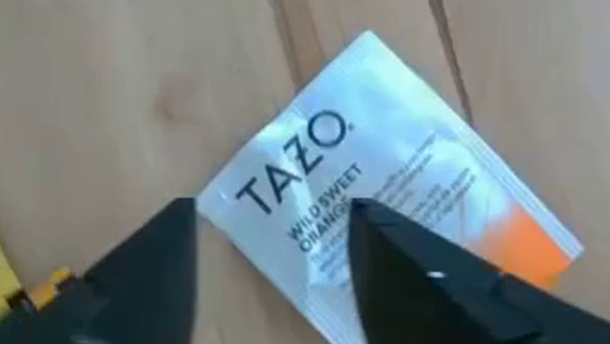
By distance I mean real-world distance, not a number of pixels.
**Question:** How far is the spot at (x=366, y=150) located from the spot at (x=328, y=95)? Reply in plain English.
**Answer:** About 18 millimetres apart.

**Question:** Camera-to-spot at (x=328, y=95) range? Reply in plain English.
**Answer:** Around 164 millimetres.

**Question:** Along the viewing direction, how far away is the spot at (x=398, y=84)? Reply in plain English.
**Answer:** I'd estimate 168 millimetres.

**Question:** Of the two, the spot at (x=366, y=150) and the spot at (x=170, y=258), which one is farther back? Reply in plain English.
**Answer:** The spot at (x=366, y=150).

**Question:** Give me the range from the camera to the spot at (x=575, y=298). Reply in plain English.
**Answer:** It's 173 millimetres away.

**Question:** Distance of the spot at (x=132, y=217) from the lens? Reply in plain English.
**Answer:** Approximately 152 millimetres.

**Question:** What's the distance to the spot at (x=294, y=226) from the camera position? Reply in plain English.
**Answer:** It's 159 millimetres away.

